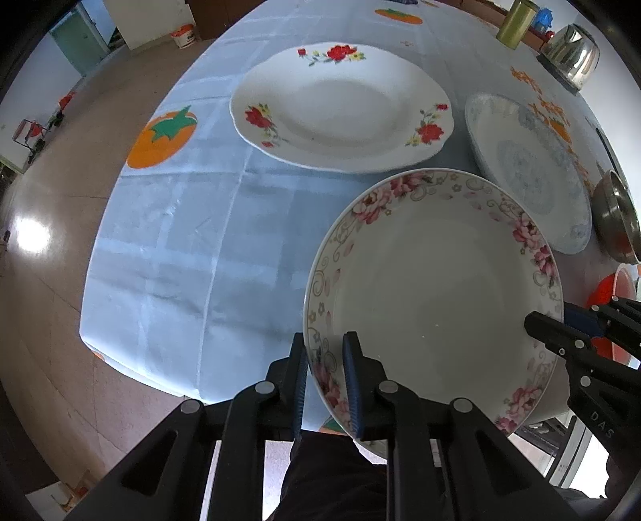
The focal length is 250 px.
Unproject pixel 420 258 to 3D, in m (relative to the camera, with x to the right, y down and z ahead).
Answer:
(0.060, -0.011, 0.143)

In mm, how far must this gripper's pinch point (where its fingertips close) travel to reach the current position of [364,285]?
39

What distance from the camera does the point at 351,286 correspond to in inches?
5.41

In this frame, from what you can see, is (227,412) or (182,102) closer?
(227,412)

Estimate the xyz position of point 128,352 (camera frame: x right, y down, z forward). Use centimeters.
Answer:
(-15.6, 6.1, 14.4)

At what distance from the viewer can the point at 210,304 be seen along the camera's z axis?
0.495 ft

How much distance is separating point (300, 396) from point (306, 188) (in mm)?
133

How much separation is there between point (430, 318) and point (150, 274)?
0.200m

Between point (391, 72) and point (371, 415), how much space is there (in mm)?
262

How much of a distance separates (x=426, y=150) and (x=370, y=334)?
0.408 feet

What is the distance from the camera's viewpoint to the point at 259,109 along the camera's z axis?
158 mm

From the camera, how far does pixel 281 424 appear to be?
0.065m

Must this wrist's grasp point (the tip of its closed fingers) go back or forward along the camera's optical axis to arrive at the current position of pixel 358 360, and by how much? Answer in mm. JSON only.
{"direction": "back", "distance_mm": 36}

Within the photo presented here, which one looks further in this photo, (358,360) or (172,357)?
(172,357)

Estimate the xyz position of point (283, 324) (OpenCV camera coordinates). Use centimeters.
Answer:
(-2.5, 3.0, 14.8)

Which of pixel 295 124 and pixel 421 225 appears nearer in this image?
pixel 421 225

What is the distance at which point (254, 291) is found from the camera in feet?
0.499

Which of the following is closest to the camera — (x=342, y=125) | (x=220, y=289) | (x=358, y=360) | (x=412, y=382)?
(x=358, y=360)

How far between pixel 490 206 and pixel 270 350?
0.172 m

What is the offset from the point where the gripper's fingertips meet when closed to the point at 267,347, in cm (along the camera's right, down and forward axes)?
(-3.4, 0.9, 1.5)

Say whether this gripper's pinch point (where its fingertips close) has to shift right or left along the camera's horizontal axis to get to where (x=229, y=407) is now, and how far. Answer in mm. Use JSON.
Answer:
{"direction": "left", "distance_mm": 32}

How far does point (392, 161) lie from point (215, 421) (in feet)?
0.537

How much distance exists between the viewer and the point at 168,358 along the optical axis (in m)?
0.144

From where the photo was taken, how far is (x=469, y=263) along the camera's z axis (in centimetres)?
14.2

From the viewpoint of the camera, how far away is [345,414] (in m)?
0.106

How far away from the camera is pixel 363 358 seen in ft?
0.317

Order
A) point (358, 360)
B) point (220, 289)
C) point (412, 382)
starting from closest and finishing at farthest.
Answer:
point (358, 360) < point (412, 382) < point (220, 289)
